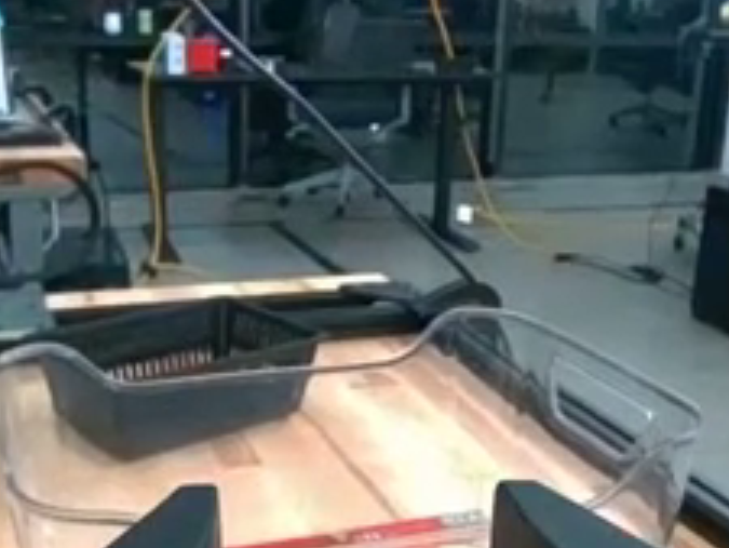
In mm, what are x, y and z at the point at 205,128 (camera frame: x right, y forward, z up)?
(-748, 4951, 671)

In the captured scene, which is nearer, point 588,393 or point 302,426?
point 588,393

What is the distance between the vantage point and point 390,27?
483.7 cm

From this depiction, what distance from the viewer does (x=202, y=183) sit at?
501.6 centimetres

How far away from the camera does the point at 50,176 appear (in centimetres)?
169.6

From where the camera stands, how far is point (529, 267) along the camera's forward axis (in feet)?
14.74

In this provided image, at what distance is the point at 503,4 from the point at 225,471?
4686mm

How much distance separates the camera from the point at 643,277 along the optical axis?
436.0cm

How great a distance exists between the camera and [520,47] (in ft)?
17.10

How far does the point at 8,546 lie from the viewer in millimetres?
487

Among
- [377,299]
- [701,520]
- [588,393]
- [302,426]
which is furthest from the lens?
[377,299]

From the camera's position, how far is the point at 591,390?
1.562ft

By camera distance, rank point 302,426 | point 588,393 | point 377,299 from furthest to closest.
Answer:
point 377,299
point 302,426
point 588,393

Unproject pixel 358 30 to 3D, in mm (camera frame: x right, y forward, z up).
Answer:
(-42, 4783, 1063)

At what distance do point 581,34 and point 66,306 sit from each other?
188.28 inches

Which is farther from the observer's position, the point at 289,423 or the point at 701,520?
the point at 289,423

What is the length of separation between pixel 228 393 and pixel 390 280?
0.30 m

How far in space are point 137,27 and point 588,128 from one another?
2.29 m

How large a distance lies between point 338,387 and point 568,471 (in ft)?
0.59

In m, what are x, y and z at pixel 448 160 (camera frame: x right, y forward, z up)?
(0.378, 5.027, 0.518)

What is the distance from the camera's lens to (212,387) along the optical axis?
61.1cm

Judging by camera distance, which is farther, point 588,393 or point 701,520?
point 701,520

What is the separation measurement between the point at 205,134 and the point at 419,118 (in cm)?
100.2
